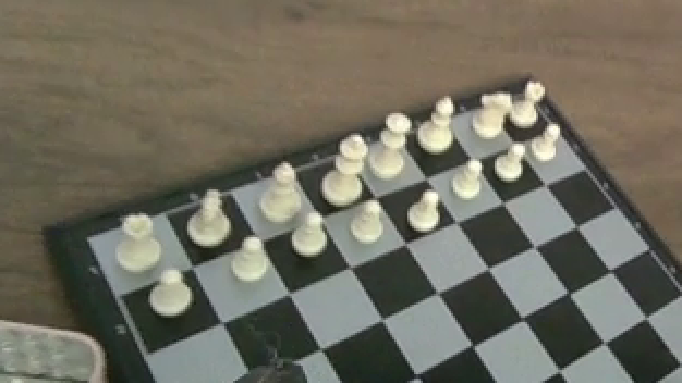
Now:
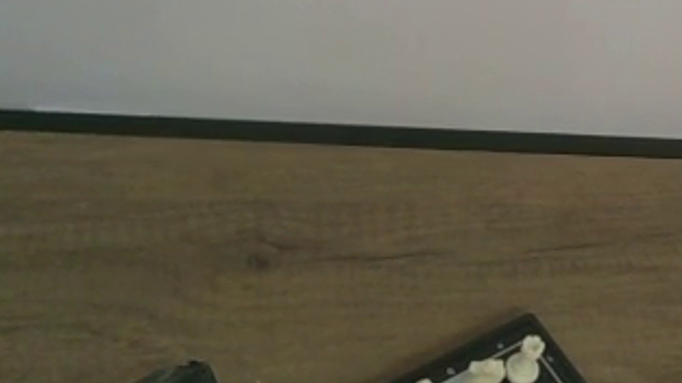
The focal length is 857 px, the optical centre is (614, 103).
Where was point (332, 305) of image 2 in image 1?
[358, 54]
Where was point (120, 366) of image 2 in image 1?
[180, 78]
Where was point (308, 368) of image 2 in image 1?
[339, 98]
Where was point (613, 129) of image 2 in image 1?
out of view
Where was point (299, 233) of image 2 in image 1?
out of view
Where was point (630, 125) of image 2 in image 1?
out of view
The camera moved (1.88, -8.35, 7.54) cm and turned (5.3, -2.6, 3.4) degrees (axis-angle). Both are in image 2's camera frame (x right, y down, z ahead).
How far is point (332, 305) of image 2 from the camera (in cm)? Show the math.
Match in image 1: (358, 54)
Lens distortion: small
Without the rotation = (358, 54) rotated by (-5.3, 2.6, -3.4) degrees = (400, 147)
Disparity in y = 147 - 305 = -158 px
Pixels from centre = 147 - 103 = 44 px
Depth = (focal length × move down - pixels from centre × move ahead) / disparity = (857 × (-8.35) - 44 × 7.54) / (-158) = (-7155.95 - 331.76) / (-158) = -7487.71 / (-158) = 47.4 cm
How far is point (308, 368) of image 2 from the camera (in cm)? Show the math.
Match in image 1: (339, 98)
Lens distortion: small
Without the rotation = (339, 98) rotated by (-5.3, 2.6, -3.4) degrees = (383, 192)
Disparity in y = 192 - 368 = -176 px
Pixels from centre = 192 - 103 = 89 px
Depth = (focal length × move down - pixels from centre × move ahead) / disparity = (857 × (-8.35) - 89 × 7.54) / (-176) = (-7155.95 - 671.06) / (-176) = -7827.01 / (-176) = 44.5 cm
